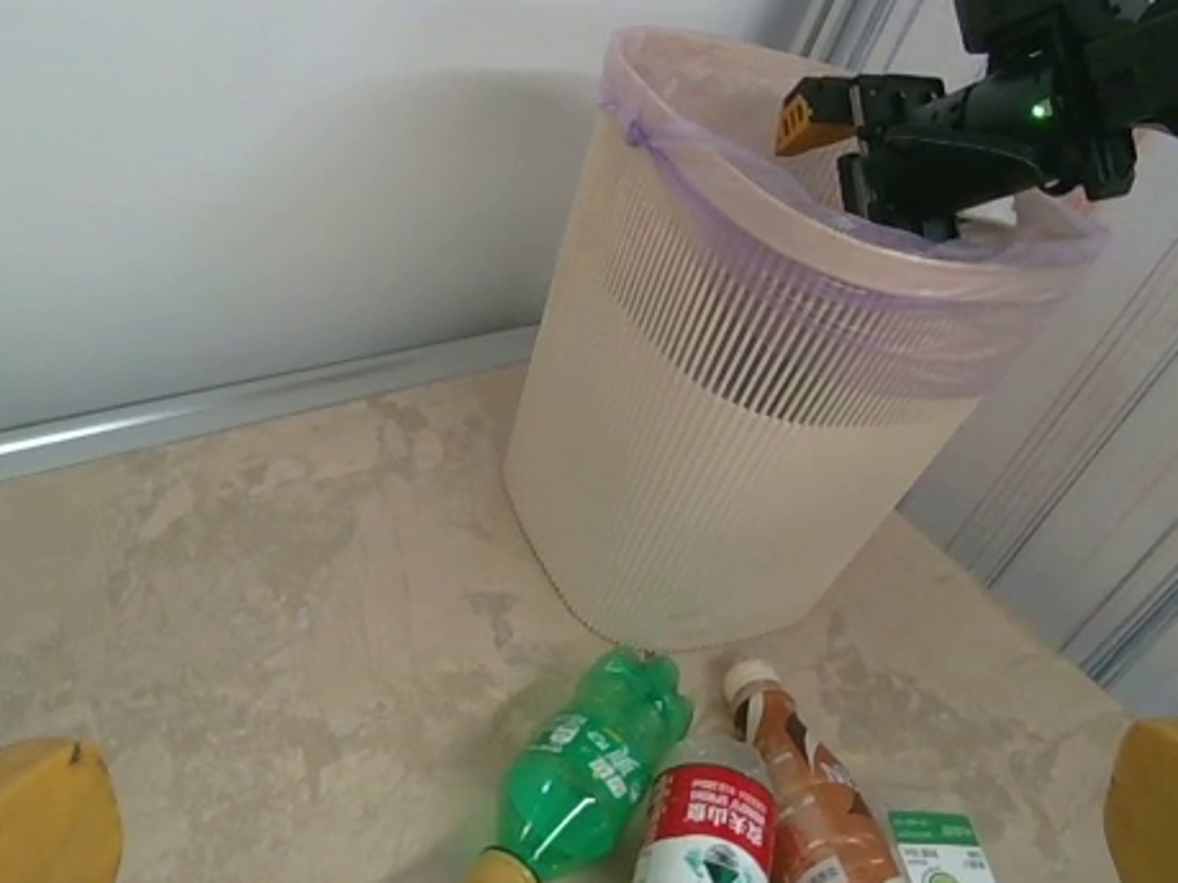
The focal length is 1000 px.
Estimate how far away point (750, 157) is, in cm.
43.4
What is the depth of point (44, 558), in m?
0.528
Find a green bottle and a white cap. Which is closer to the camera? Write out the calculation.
Green bottle: at (578, 784), depth: about 46.0 cm
White cap: at (748, 671), depth: about 59.1 cm
Comparison: 46.0 < 59.1
Closer to the camera: green bottle
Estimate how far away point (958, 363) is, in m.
0.497
